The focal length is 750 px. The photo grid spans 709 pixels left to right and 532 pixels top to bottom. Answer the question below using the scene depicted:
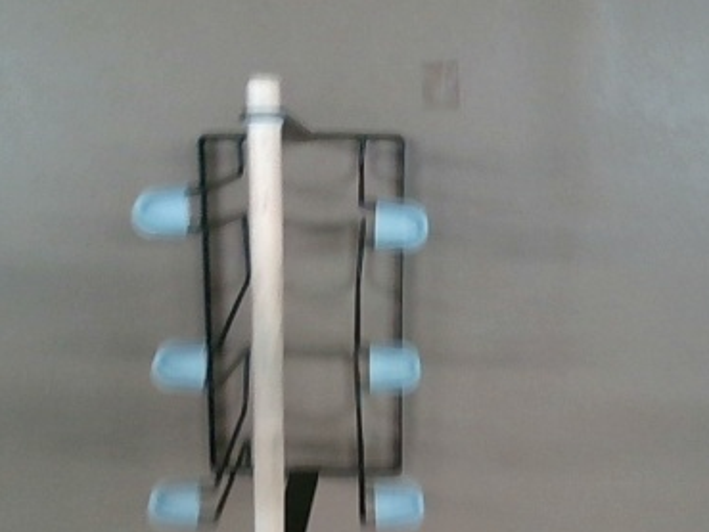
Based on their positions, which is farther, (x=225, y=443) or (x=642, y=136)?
(x=225, y=443)

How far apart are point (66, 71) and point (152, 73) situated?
0.055 m

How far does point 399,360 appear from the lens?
34.7 centimetres

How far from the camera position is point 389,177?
19.02 inches

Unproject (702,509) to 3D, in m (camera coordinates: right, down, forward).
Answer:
(0.243, 0.170, 0.499)

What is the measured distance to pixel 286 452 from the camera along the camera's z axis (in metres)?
0.505

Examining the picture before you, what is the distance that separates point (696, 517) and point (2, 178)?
20.58 inches

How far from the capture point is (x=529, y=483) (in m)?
0.502

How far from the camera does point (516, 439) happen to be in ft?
1.636

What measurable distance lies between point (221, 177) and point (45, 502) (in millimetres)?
262

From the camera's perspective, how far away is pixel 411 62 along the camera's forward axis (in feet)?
1.558

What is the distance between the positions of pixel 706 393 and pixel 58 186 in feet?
1.482

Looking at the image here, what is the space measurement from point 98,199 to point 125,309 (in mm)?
73

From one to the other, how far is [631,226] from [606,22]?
0.128m

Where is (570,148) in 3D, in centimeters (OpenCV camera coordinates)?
(13.7, -7.4, 47.7)

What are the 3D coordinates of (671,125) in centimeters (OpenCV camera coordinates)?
(20.1, -8.9, 47.3)

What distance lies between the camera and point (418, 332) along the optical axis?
493 millimetres

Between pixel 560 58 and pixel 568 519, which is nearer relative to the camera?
pixel 560 58

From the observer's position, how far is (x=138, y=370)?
19.80 inches

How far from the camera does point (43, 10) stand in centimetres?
48.0
